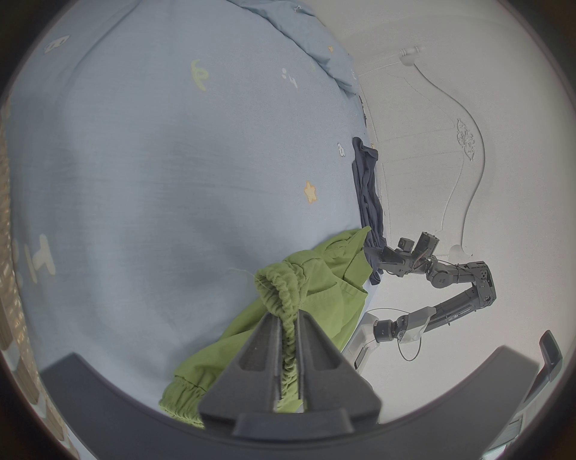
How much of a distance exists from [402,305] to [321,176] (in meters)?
0.95

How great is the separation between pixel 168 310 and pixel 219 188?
0.12 meters

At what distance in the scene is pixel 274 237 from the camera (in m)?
0.19

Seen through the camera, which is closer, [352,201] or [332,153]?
[332,153]

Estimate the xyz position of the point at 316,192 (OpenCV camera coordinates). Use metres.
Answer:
(0.051, -0.068, 0.273)

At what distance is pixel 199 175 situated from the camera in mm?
124

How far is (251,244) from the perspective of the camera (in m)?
0.17

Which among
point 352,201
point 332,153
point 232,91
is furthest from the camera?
point 352,201

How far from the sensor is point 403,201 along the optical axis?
727 millimetres

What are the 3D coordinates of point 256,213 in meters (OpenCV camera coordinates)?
(-0.036, -0.019, 0.172)

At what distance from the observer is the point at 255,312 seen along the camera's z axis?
155 mm

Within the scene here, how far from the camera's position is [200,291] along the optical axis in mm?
122

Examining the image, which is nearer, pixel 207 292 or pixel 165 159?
pixel 165 159

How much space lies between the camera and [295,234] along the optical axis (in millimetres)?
224

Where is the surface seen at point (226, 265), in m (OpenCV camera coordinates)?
(-0.059, 0.034, 0.143)

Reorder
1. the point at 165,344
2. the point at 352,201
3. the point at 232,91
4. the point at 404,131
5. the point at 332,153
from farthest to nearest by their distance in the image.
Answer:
the point at 404,131 > the point at 352,201 > the point at 332,153 > the point at 232,91 > the point at 165,344

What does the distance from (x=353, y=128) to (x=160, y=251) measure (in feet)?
2.27

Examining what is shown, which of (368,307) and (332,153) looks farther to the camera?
(368,307)

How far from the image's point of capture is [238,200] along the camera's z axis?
0.16 metres

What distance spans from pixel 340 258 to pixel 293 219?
0.13m

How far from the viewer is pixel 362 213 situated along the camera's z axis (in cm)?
47.2

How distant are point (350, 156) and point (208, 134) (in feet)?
1.46

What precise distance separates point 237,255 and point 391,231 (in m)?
0.90
